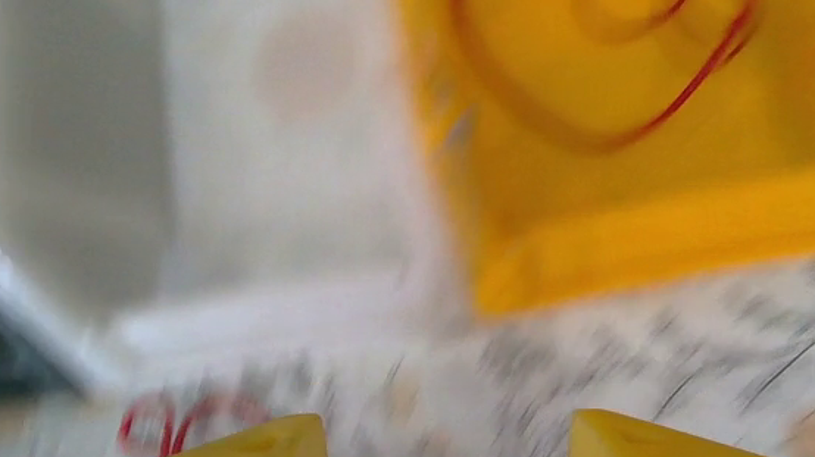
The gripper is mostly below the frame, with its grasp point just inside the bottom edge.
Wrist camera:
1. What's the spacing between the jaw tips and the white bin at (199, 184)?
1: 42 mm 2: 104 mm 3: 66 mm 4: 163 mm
4
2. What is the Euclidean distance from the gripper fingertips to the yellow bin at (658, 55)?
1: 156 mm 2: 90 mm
1
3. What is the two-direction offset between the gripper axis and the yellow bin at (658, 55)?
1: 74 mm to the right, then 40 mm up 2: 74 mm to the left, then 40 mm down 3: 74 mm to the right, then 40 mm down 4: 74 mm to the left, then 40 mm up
1
